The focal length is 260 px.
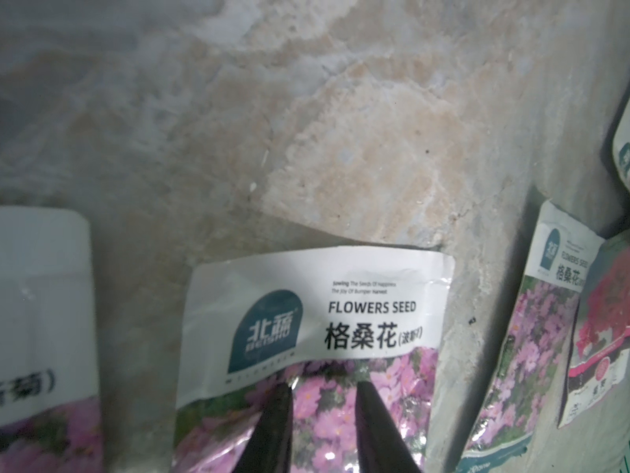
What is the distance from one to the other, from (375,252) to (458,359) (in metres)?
0.091

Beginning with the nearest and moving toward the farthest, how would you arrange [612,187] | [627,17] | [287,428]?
[287,428]
[627,17]
[612,187]

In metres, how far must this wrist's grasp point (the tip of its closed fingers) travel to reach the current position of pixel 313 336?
0.018

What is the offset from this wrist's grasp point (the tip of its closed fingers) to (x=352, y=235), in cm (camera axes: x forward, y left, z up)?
(0.5, -1.1, 5.2)

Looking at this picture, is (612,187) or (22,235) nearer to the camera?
(22,235)

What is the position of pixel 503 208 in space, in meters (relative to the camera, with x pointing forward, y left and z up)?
(0.139, -0.101, 0.014)

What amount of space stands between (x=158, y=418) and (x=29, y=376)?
32mm

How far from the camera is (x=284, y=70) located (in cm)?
7.9

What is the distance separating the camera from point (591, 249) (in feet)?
0.646

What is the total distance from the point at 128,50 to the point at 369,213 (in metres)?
0.081

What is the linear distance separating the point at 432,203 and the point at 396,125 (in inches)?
1.44

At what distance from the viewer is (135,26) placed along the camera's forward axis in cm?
6.3

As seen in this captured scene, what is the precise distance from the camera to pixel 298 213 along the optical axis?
3.49 inches

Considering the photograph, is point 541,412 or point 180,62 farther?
point 541,412

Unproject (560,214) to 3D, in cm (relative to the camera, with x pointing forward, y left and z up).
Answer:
(16.5, -15.7, 1.3)

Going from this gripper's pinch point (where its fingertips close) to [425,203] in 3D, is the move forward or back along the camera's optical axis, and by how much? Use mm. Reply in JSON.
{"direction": "forward", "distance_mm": 19}

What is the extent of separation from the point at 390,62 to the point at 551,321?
207mm

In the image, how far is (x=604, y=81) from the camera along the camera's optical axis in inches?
6.50

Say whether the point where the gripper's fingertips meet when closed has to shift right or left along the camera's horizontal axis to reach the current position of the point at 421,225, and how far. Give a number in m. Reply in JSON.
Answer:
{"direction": "right", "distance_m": 0.044}

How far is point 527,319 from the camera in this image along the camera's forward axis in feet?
0.541

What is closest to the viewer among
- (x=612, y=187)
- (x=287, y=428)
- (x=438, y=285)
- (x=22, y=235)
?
(x=22, y=235)

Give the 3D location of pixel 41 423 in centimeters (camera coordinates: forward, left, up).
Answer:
(6.4, 6.4, -4.1)

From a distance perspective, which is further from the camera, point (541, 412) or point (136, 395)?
point (541, 412)

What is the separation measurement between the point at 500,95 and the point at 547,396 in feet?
0.759

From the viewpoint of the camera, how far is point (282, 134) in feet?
0.269

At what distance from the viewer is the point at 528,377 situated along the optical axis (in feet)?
0.605

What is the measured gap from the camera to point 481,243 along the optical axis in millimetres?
136
